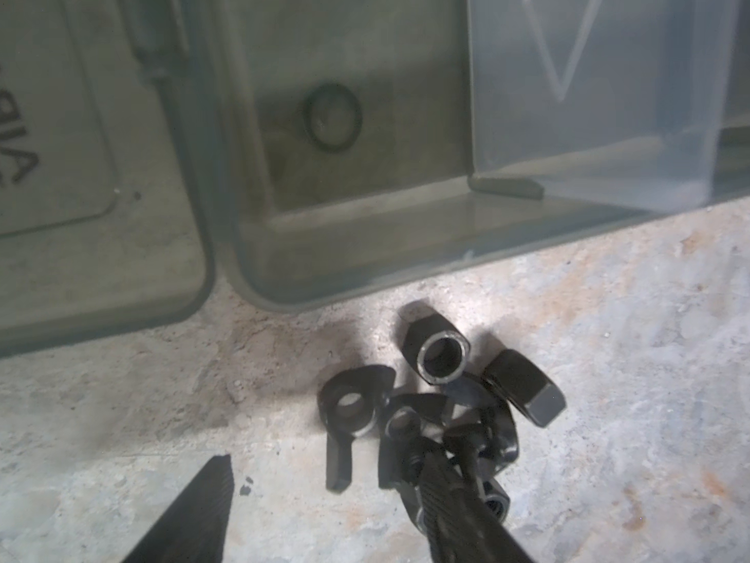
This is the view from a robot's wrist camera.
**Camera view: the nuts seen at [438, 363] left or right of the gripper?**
Confirmed: right.

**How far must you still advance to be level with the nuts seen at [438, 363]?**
About 25 mm.

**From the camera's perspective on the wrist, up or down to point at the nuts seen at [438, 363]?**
Camera frame says up.

